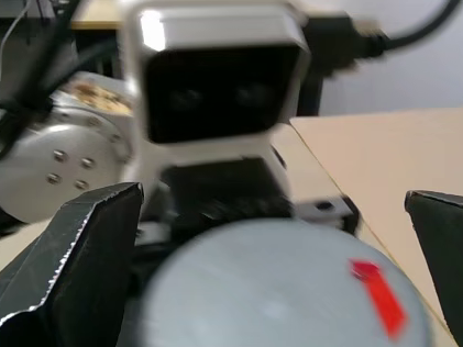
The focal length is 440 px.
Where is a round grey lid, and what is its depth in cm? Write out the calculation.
Location: (258, 298)
Opposite edges: (141, 314), (427, 314)
Size in pixels = 427 - 141 = 286 px
Physical size ~ 5.5 cm
Distance = focal length * physical size / size in pixels = 440 * 5.5 / 286 = 8.5 cm
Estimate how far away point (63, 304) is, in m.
0.06
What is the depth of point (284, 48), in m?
0.11
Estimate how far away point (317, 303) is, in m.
0.08
